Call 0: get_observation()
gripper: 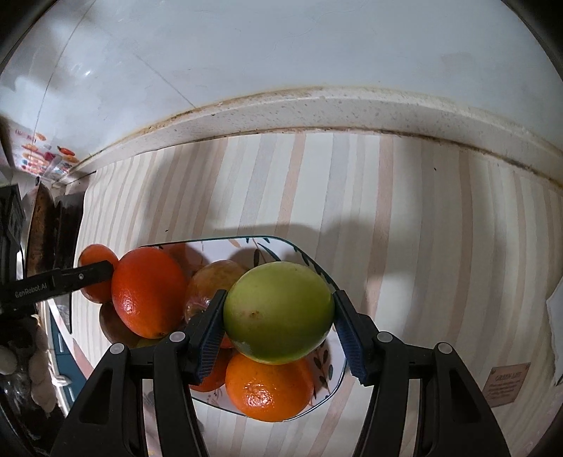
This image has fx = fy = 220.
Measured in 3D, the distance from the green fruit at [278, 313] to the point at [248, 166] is 6.7 in.
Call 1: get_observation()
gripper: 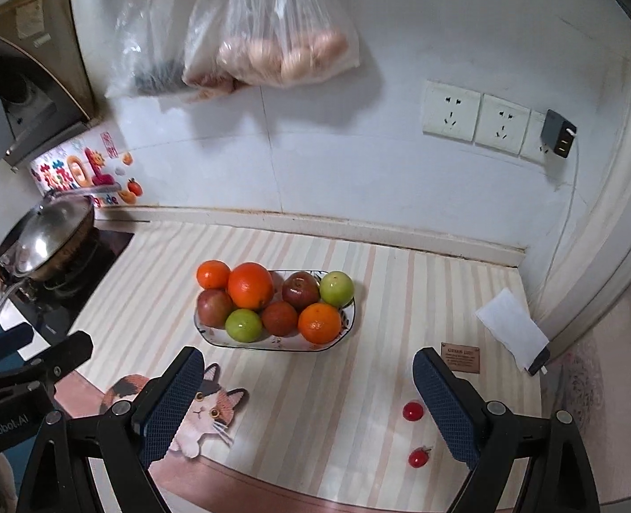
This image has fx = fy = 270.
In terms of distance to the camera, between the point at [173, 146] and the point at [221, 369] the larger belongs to the point at [173, 146].
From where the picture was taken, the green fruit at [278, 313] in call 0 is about 3.3 in away.
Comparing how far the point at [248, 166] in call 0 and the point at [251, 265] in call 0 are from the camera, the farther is the point at [248, 166] in call 0.
